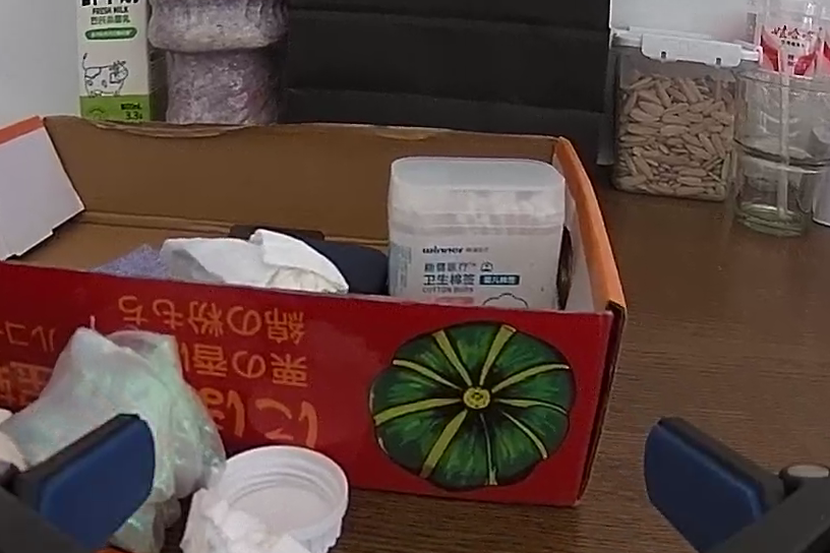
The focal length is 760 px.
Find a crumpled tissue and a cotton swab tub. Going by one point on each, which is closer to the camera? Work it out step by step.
Crumpled tissue: at (254, 262), depth ≈ 24.3 cm
Cotton swab tub: at (478, 227), depth ≈ 27.2 cm
Compare the depths: 24.3 < 27.2
Closer to the camera: crumpled tissue
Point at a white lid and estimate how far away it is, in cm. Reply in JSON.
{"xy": [285, 496], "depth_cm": 20.8}
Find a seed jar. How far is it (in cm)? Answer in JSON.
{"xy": [676, 120], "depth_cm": 54.5}
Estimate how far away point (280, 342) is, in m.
0.215
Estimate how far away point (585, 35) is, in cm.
53.1
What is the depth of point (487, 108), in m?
0.571
